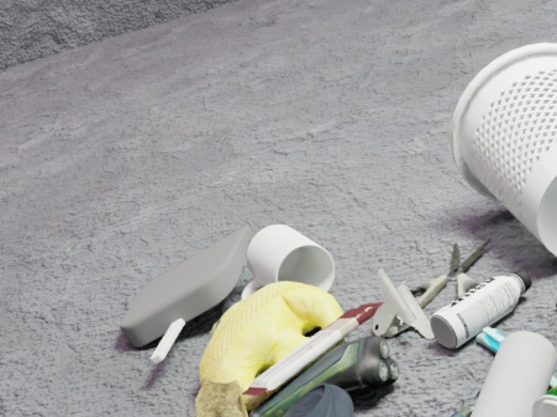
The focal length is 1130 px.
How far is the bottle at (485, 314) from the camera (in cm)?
113.9
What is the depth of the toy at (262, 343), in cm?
117.7
